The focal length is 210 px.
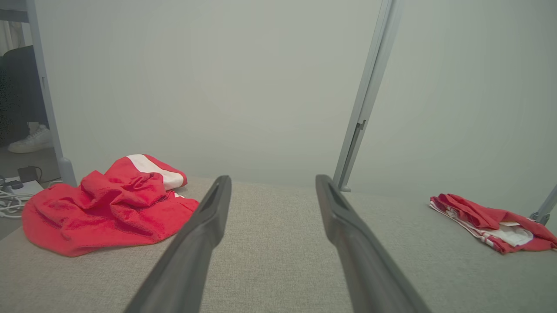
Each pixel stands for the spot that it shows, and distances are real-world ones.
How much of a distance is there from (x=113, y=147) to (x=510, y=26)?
135.9 cm

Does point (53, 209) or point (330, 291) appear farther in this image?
point (53, 209)

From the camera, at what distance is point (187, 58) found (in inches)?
24.31

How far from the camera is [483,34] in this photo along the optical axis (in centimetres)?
64.1

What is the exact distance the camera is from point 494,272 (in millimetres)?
307

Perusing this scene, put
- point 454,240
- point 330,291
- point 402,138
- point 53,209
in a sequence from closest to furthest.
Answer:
point 330,291 → point 53,209 → point 454,240 → point 402,138

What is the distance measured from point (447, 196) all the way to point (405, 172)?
0.362 meters

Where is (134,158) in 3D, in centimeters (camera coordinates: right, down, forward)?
(-29.0, -1.6, 42.4)

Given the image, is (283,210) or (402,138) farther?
(402,138)

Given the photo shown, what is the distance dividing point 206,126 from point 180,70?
180mm

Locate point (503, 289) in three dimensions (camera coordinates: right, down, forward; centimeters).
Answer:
(31.1, 17.1, 27.7)

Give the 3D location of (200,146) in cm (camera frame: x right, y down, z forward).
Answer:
(-26.7, -6.7, 72.6)

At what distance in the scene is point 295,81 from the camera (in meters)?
0.664

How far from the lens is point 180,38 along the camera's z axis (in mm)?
594

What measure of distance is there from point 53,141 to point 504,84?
5.125 ft

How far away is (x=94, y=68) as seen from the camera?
0.607m

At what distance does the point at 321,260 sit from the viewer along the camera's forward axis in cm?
28.4

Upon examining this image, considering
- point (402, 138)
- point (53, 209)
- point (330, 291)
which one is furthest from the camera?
point (402, 138)

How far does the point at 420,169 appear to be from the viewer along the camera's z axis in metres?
0.826

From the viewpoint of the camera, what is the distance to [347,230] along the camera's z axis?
73 mm

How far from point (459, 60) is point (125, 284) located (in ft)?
3.259

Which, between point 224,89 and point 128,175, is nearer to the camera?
point 128,175

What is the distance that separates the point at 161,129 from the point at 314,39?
1.820 ft
